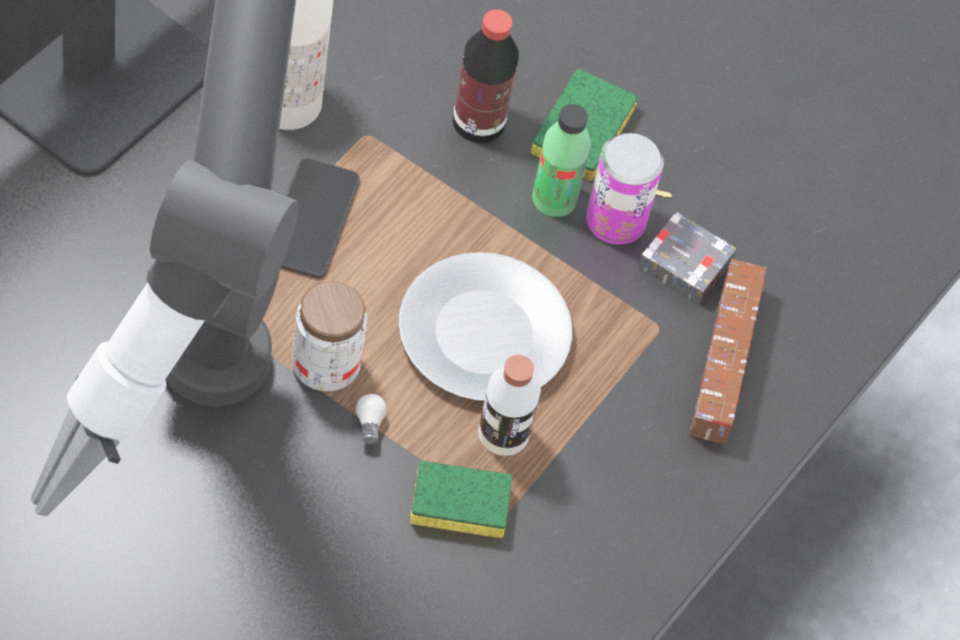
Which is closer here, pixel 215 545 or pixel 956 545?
pixel 215 545

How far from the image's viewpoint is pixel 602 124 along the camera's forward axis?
324.4 centimetres

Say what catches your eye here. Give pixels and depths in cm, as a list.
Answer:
- bottle (562, 163): 311.9 cm
- sponge (461, 499): 297.8 cm

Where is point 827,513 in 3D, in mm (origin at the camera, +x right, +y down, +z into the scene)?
(449, 250, 3848)

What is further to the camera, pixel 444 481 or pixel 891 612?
pixel 891 612

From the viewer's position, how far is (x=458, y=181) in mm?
3213

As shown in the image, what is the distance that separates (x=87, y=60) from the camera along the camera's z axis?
3190mm

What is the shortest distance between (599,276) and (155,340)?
0.83 meters

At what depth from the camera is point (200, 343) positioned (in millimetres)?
2978

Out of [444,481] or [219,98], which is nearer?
[219,98]

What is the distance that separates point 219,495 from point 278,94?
0.64 m

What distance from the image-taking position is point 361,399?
302.6 cm

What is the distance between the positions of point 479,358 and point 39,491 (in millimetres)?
675

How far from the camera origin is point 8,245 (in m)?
3.11

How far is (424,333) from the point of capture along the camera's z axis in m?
3.09

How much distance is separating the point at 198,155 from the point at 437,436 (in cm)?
68.9

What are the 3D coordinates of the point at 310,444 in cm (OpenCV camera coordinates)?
(-17.2, 12.6, 302.1)

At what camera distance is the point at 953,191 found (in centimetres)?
327.9
